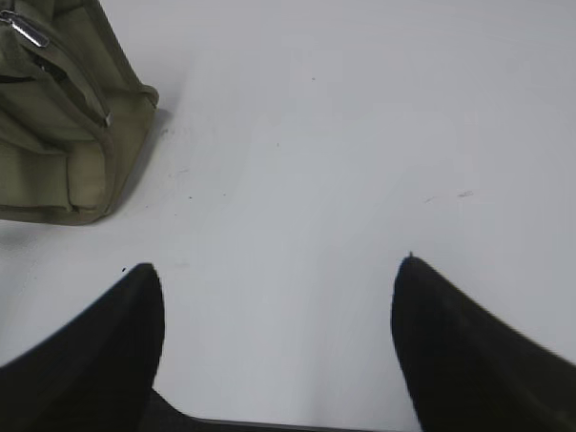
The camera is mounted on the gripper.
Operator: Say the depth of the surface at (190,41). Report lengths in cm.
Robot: I'd say 51.7 cm.
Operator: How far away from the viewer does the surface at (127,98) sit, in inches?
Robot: Its depth is about 16.6 in.
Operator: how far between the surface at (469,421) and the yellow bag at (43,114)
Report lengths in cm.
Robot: roughly 36.3 cm
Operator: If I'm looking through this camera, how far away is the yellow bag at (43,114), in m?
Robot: 0.352 m.
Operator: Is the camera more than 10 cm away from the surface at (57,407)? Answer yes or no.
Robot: No
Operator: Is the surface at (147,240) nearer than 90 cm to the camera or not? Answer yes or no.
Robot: Yes
